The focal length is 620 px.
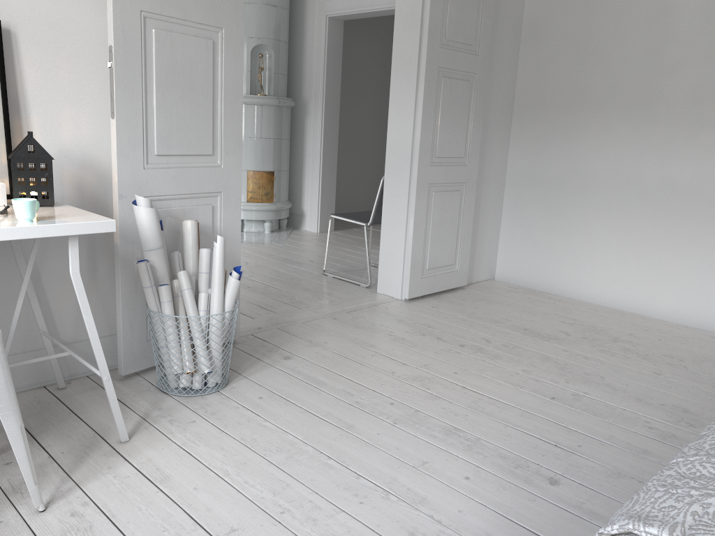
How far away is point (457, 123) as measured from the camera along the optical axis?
4053mm

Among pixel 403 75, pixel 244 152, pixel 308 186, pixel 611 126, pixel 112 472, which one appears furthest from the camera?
pixel 308 186

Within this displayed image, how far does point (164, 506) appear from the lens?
1787 millimetres

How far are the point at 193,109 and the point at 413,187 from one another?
164 centimetres

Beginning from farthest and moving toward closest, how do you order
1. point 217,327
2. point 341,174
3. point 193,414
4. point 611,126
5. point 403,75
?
point 341,174 > point 611,126 > point 403,75 > point 217,327 > point 193,414

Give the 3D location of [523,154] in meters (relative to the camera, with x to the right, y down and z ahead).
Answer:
(1.23, -0.83, 4.59)

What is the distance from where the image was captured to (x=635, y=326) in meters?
3.81

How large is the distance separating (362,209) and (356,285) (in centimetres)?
375

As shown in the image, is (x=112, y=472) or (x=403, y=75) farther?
(x=403, y=75)

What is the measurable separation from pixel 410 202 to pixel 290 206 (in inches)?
106

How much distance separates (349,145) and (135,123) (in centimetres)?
537

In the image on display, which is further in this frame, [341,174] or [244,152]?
[341,174]

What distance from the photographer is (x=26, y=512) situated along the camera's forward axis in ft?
5.66

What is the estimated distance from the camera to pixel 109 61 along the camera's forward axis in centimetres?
234

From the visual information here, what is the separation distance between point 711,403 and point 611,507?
114 cm

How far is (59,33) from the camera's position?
2.32 metres

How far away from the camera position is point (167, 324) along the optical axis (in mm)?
2403

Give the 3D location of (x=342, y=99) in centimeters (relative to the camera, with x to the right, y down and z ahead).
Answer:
(-18, -200, 744)

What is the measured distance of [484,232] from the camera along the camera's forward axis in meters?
4.66

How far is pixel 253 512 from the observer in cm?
178

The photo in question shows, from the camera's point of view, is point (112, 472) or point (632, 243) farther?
point (632, 243)

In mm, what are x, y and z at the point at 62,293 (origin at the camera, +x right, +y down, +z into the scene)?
(-1198, 112, 2514)

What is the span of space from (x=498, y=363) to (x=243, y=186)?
12.3 feet
